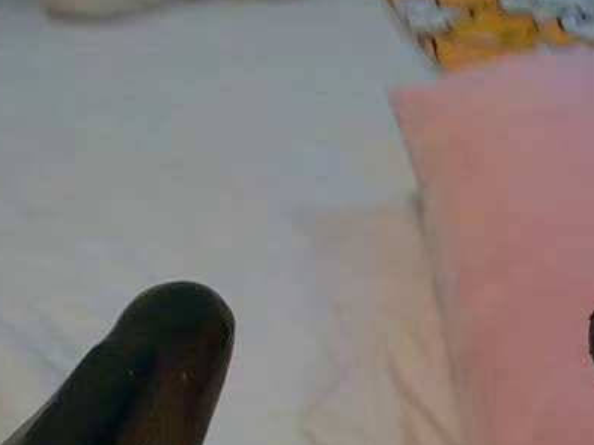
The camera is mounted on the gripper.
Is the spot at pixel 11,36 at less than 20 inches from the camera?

nope

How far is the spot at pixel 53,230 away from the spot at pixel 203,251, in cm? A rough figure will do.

around 14 centimeters

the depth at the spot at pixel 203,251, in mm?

around 489 millimeters

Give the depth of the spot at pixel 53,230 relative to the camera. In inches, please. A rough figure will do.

around 21 inches

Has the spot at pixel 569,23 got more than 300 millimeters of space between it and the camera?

yep

